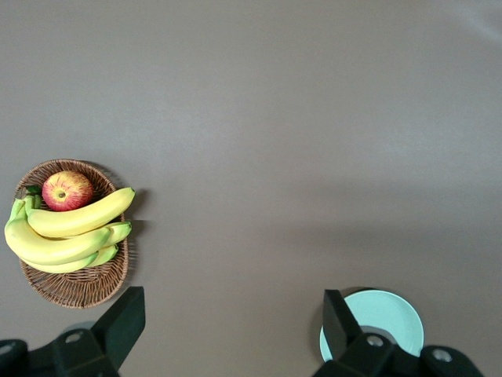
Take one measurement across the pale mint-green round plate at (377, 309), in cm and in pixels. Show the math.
Physical size: about 16.1 cm
Edge pixels: (346, 296), (423, 333)
Apparent size = sqrt((423 - 346)^2 + (333 - 296)^2) = 85 px
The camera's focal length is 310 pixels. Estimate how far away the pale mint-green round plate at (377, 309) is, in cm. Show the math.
Distance = focal length * physical size / apparent size = 310 * 16.1 / 85 = 58.7 cm
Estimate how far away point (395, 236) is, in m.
0.579
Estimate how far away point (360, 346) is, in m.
0.101
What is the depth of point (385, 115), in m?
0.554
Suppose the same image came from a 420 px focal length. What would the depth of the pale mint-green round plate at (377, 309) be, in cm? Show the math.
Distance = focal length * physical size / apparent size = 420 * 16.1 / 85 = 79.6 cm
